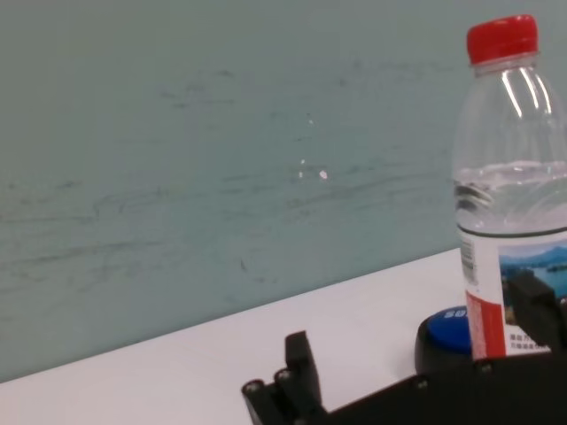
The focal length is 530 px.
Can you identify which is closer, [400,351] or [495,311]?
[495,311]

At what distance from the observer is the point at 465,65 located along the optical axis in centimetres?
62.0

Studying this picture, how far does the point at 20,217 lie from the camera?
0.468m

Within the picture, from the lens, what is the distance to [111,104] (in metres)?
0.481

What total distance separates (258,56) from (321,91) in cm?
7.6

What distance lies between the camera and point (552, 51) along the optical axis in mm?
667

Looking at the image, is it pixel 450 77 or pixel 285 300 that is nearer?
pixel 285 300

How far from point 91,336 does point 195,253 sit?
122mm

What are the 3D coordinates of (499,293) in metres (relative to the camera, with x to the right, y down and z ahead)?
(0.104, 0.035, 0.266)

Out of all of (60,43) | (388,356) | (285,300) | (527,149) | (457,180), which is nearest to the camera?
(527,149)

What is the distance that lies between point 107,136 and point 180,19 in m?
0.126

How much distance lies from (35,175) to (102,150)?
0.195 ft

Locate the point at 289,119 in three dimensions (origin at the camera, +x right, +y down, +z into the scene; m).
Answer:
(-0.001, -0.107, 0.548)

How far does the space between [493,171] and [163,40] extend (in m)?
0.344

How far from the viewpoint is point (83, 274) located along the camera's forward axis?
1.624ft

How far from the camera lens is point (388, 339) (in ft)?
1.469

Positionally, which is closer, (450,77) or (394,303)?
(394,303)

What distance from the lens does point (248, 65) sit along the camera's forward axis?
52.3 centimetres

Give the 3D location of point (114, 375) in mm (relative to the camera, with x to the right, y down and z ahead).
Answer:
(-150, 131, 459)

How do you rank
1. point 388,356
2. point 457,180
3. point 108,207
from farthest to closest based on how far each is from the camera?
point 108,207 > point 388,356 > point 457,180

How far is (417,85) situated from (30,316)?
461 millimetres

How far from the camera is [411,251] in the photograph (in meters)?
0.634

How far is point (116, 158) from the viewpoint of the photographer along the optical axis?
0.490 m
